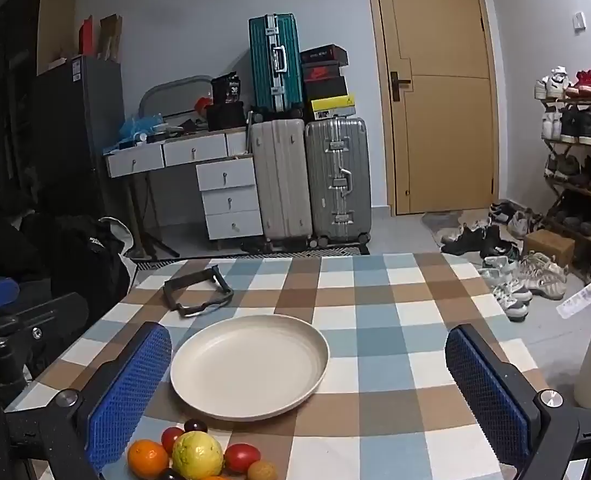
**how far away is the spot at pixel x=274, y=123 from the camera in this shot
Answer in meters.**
Looks like 1.791 m.

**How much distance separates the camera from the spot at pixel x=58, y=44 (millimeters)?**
It's roughly 1862 mm from the lens.

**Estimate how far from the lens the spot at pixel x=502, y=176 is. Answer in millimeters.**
Approximately 2279 mm.

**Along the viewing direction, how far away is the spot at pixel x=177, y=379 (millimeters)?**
That's 359 mm.

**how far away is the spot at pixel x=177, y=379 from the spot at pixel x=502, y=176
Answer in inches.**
Close to 107.1 in.

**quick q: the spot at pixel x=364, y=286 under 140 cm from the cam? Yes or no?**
Yes

